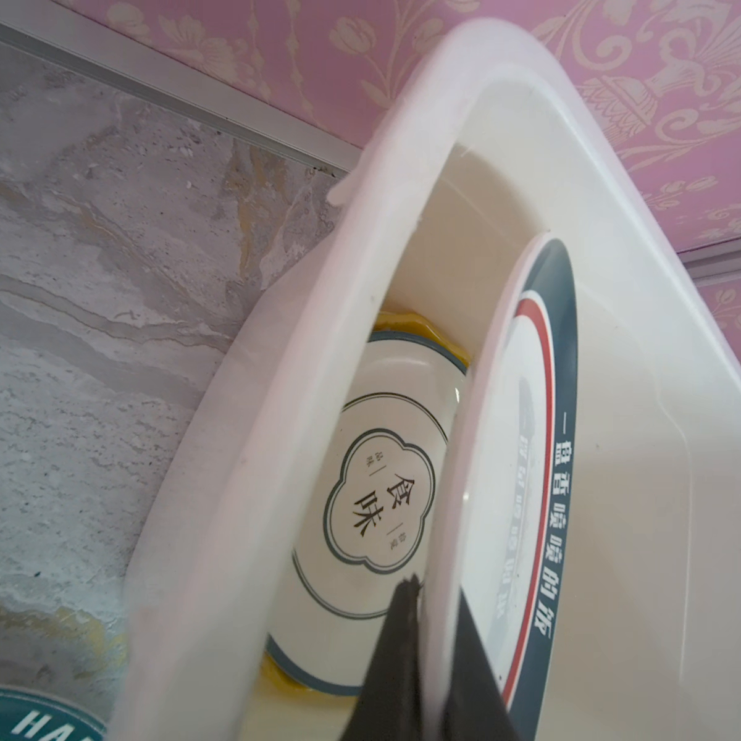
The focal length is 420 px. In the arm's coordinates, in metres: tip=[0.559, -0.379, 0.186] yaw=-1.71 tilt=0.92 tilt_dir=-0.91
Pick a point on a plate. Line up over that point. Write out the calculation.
Plate: at (367, 520)
Going straight down, the gripper lands at: (215, 504)
Error right in the image ≈ 0.070 m
Error up in the image ≈ -0.012 m
Image right, in the arm's axes = (cos(yaw), sin(yaw)) = (cos(-1.71), sin(-1.71)) = (-0.139, -0.990)
Image up, in the arm's axes = (-sin(yaw), cos(yaw)) = (0.990, -0.139)
Move = error right × image right + error up × image up = 0.070 × (-0.139, -0.990) + (-0.012) × (0.990, -0.139) = (-0.022, -0.068) m
New position = tip + move = (0.559, -0.379) + (-0.022, -0.068) = (0.537, -0.447) m
Distance to move = √((-0.022)² + (-0.068)²) = 0.071 m
Lined up before the move (within 0.02 m)? 0.071 ≥ 0.02, so no
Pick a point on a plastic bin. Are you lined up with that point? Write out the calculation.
Plastic bin: at (491, 163)
Going straight down, the gripper lands at: (215, 504)
Error right in the image ≈ 0.038 m
Error up in the image ≈ 0.123 m
Image right, in the arm's axes = (cos(yaw), sin(yaw)) = (cos(-1.71), sin(-1.71)) = (-0.139, -0.990)
Image up, in the arm's axes = (-sin(yaw), cos(yaw)) = (0.990, -0.139)
Move = error right × image right + error up × image up = 0.038 × (-0.139, -0.990) + 0.123 × (0.990, -0.139) = (0.116, -0.055) m
New position = tip + move = (0.559, -0.379) + (0.116, -0.055) = (0.675, -0.434) m
Distance to move = √(0.116² + (-0.055)²) = 0.128 m
Lined up (within 0.02 m)? 0.128 ≥ 0.02, so no
